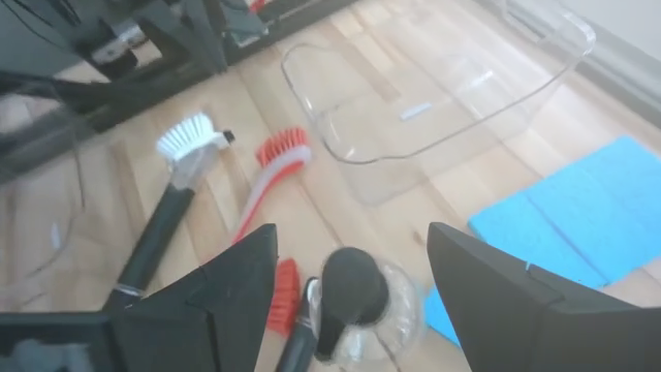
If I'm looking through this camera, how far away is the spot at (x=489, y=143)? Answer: 37.4 cm.
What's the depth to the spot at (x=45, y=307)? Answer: 36.8 cm.
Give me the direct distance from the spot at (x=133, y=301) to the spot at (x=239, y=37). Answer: 37.9 cm.
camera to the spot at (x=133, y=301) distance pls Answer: 34.1 cm.
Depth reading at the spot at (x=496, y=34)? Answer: 44.7 cm.
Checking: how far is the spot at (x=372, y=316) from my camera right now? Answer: 15.9 cm.
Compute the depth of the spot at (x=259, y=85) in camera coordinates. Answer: 47.8 cm.
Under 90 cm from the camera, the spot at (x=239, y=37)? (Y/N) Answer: Y.
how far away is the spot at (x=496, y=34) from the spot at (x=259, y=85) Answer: 33.0 cm.
